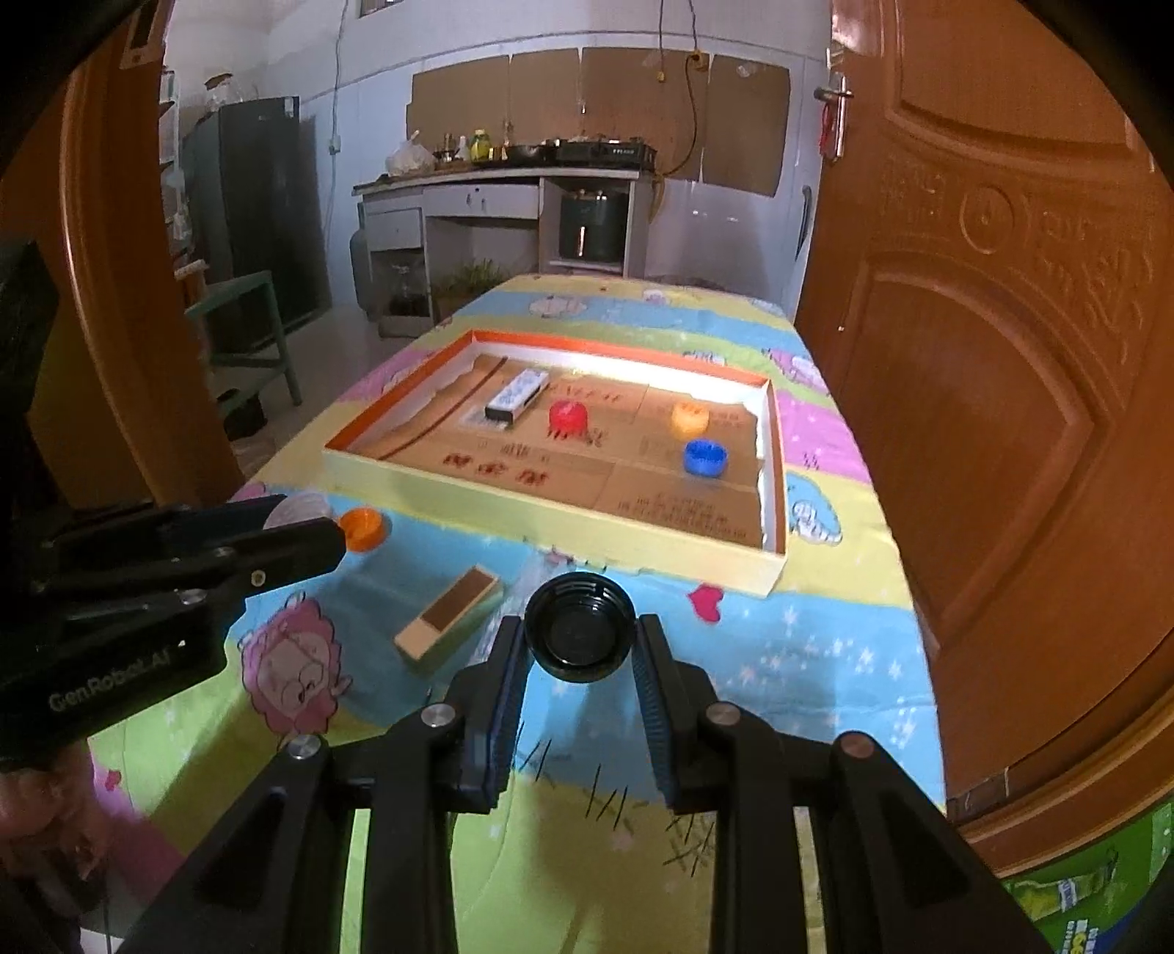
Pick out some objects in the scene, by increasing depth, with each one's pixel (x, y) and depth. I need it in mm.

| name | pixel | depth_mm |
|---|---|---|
| wooden block eraser | [425, 632] | 196 |
| orange bottle cap | [364, 528] | 250 |
| shallow cardboard box | [501, 485] | 278 |
| blue bottle cap | [705, 458] | 306 |
| red bottle cap | [565, 416] | 339 |
| white rectangular eraser | [505, 406] | 346 |
| orange bottle cap | [689, 420] | 349 |
| green chair | [244, 285] | 1013 |
| black gas stove | [633, 154] | 1122 |

